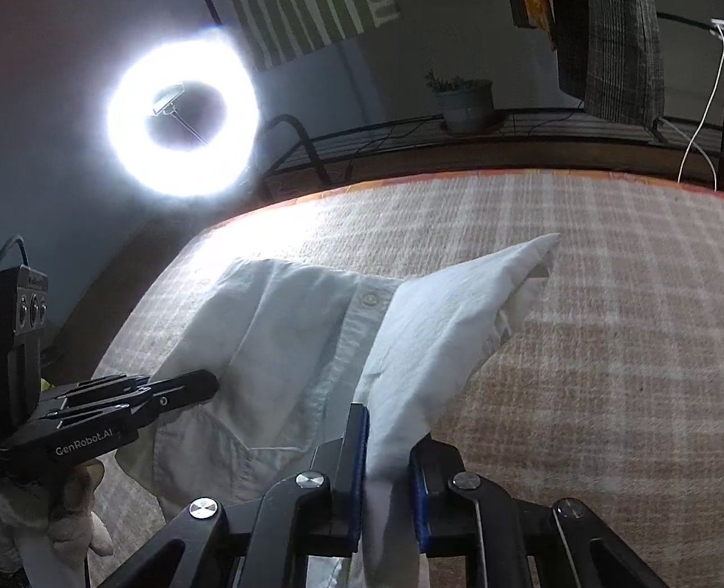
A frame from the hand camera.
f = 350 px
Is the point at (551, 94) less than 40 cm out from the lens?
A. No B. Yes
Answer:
A.
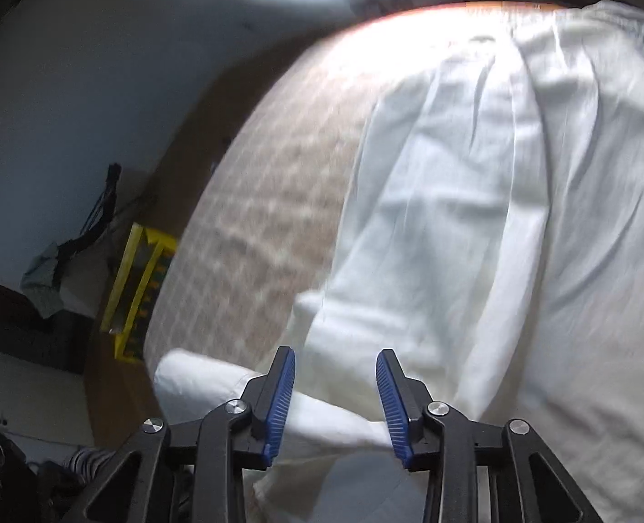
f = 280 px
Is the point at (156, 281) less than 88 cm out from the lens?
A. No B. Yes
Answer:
B.
